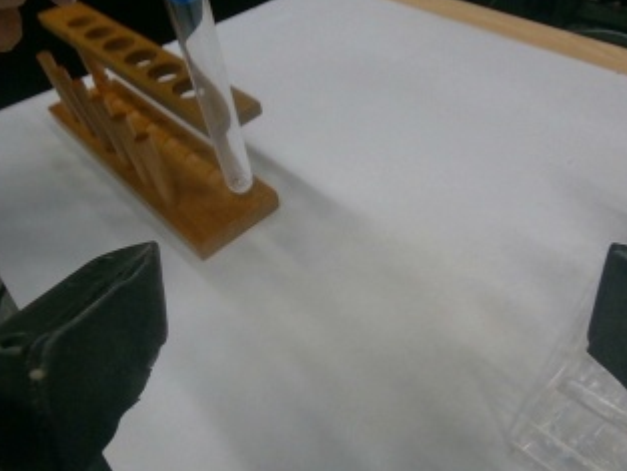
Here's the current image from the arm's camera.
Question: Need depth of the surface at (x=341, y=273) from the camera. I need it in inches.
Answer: 10.7

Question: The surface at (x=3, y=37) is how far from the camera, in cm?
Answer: 18.7

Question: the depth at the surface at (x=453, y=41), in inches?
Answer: 18.0

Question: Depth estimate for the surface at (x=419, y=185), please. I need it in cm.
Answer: 31.7

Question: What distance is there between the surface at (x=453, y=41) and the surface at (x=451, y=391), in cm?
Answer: 38.3

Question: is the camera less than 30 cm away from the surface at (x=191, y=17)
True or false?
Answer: true

